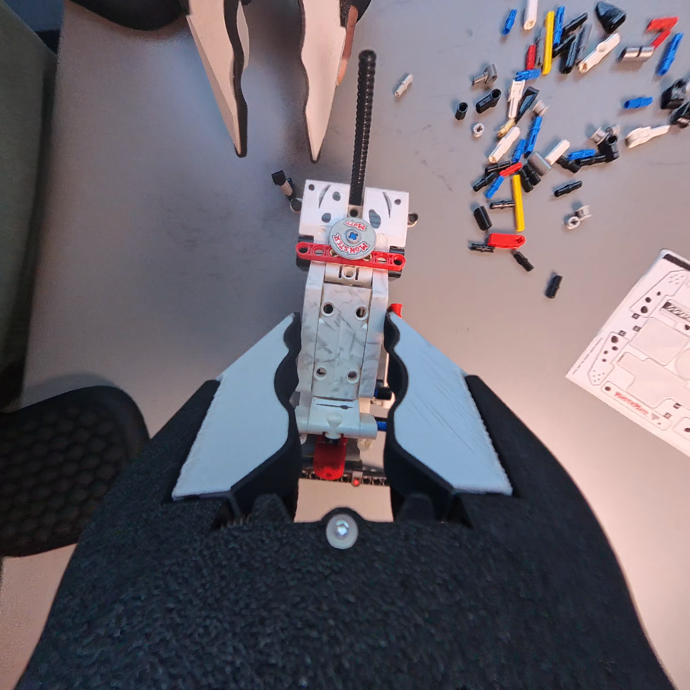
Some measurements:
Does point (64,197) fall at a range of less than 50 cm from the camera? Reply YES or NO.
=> YES
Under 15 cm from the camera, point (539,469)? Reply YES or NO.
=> YES
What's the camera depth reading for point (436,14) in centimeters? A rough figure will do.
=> About 21 cm from the camera.
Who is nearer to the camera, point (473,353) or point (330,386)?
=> Point (330,386) is closer.
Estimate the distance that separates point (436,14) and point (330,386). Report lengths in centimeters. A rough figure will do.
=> Around 28 cm, point to point.
